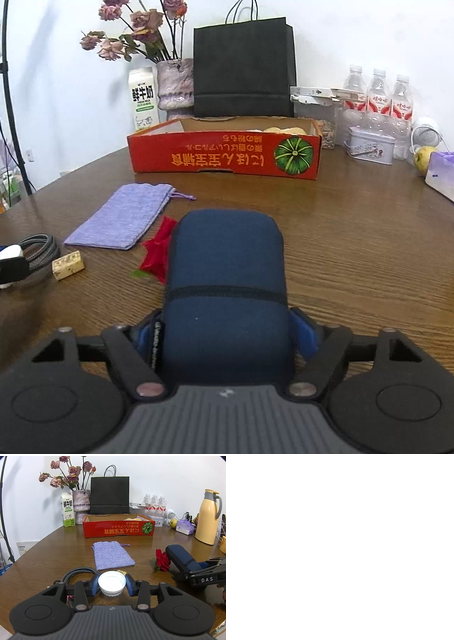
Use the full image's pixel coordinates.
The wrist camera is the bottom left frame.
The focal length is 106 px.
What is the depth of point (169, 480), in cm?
62.6
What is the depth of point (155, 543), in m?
0.39
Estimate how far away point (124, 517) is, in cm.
64.2
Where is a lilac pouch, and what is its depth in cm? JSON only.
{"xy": [113, 555], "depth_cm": 29.7}
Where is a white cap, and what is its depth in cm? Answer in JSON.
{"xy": [111, 583], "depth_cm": 12.8}
